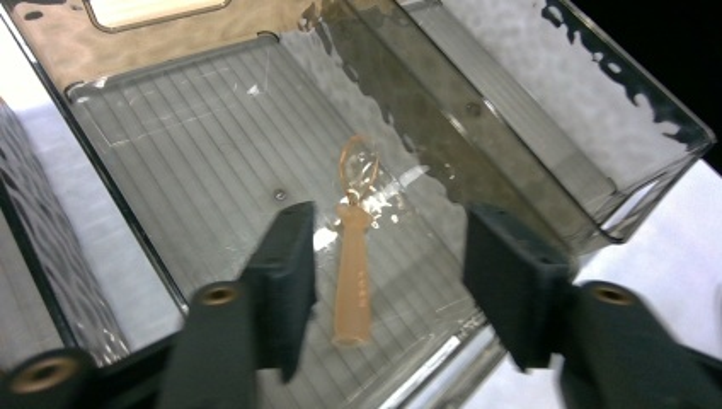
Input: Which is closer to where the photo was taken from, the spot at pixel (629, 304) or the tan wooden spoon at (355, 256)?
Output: The spot at pixel (629, 304).
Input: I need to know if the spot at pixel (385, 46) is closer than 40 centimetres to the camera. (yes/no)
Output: Yes.
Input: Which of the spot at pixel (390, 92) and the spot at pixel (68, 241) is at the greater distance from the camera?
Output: The spot at pixel (390, 92).
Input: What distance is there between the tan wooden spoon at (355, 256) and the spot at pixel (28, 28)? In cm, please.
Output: 20.4 centimetres.
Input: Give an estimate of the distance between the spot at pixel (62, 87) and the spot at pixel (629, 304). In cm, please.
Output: 28.5 centimetres.
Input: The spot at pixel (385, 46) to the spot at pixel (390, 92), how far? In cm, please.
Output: 2.6 centimetres.
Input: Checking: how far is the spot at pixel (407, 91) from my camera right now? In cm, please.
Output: 21.1 centimetres.
